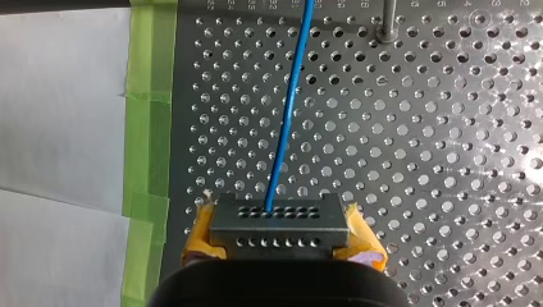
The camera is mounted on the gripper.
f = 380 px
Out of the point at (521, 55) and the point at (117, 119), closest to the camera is the point at (521, 55).
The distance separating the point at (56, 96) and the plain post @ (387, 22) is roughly three hundred thirty-nine millimetres.
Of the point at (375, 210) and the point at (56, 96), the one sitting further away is the point at (56, 96).
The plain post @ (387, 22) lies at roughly two hundred ninety-eight millimetres from the camera.
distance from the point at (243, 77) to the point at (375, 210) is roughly one hundred sixty-eight millimetres
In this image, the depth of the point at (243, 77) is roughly three hundred fifty-six millimetres.
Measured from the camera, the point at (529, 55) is two hundred ninety-seven millimetres away.
